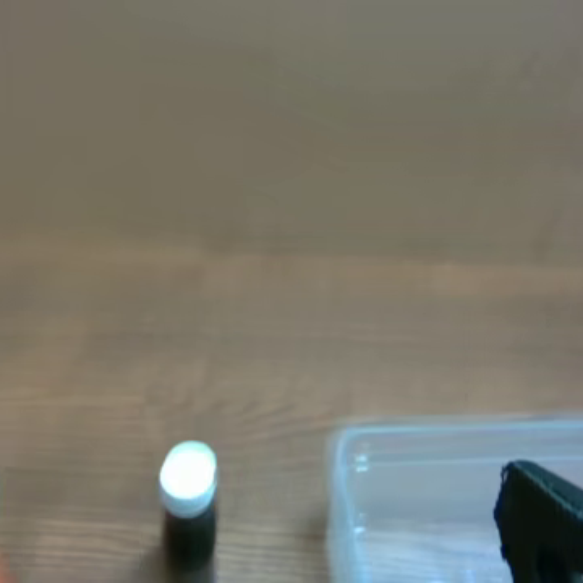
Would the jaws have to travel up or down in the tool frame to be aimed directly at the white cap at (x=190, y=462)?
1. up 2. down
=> 2
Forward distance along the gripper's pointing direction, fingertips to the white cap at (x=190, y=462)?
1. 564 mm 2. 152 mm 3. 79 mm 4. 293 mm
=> 2
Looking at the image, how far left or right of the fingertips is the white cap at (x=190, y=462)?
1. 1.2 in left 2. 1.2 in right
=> 1
